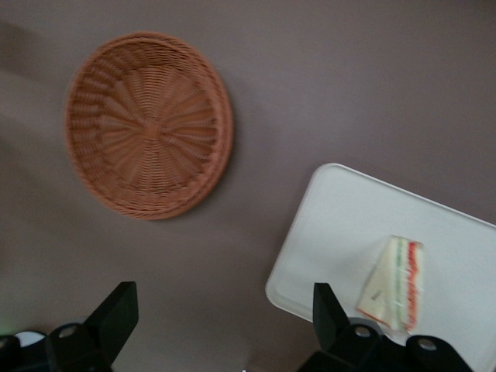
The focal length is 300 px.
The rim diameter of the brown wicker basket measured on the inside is 27.2 centimeters.
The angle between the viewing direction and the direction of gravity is 11 deg.
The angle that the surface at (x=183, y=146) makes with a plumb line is 90 deg.
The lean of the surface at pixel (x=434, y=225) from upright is 90 deg.
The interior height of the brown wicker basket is 4.8 centimeters.
